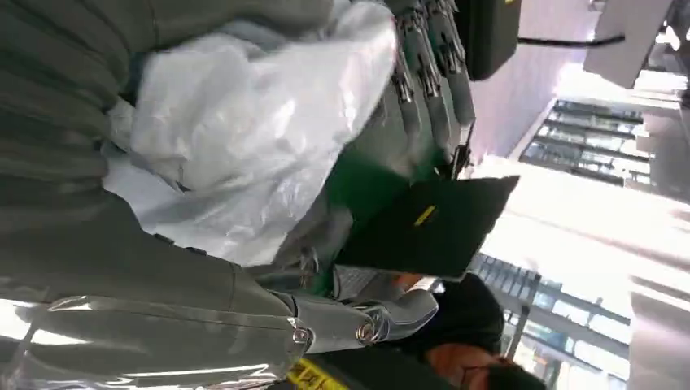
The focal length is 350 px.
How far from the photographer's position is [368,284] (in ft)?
2.639

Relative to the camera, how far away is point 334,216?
22.77 inches

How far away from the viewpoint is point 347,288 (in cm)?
71.2

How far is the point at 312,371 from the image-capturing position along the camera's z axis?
313 mm

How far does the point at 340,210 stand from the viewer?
592 mm
